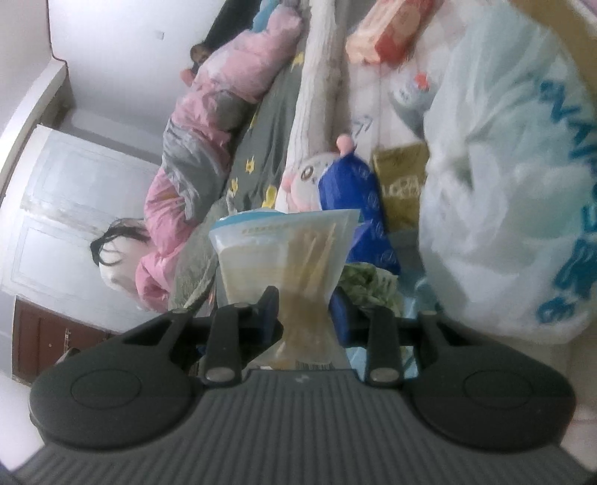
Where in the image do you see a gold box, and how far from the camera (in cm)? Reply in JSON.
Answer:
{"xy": [401, 183], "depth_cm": 21.8}

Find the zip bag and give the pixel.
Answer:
(284, 246)

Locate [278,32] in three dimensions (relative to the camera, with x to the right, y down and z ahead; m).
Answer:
(-0.076, -0.615, 0.711)

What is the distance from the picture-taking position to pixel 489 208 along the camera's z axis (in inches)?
4.44

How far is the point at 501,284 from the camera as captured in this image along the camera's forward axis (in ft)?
0.34

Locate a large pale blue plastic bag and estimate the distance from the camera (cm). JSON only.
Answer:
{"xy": [504, 168], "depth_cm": 10.9}

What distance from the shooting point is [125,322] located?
7.743 ft

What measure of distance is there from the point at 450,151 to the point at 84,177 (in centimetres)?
338.7

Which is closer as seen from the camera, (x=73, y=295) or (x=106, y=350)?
(x=106, y=350)

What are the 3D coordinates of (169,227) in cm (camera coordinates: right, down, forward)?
(-51.4, -0.8, 98.6)

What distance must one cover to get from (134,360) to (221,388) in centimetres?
2.5

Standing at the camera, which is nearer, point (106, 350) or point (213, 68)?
point (106, 350)

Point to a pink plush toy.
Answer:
[306,179]

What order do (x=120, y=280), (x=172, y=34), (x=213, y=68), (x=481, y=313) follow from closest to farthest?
(x=481, y=313)
(x=213, y=68)
(x=120, y=280)
(x=172, y=34)

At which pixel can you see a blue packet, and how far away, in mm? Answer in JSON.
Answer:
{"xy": [355, 202], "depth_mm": 227}

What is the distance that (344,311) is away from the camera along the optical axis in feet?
0.33

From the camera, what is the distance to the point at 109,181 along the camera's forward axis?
2.53m

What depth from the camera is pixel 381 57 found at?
365 mm

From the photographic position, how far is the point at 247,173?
2.551ft

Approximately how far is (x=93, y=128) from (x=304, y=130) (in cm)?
417.6

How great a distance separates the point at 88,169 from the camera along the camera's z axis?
7.855ft

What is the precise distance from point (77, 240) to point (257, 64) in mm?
2713
